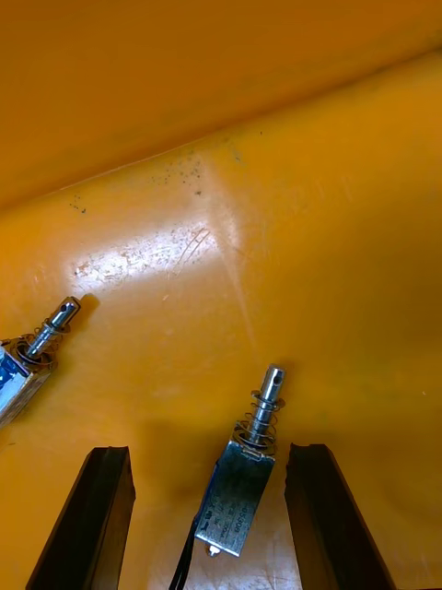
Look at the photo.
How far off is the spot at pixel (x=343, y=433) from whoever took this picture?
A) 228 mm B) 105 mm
B
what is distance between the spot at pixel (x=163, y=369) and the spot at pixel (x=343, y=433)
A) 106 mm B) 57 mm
B
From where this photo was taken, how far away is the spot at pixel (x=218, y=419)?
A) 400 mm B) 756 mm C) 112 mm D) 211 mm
C
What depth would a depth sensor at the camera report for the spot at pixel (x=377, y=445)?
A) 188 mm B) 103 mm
B
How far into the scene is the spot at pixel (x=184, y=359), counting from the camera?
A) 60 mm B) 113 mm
B
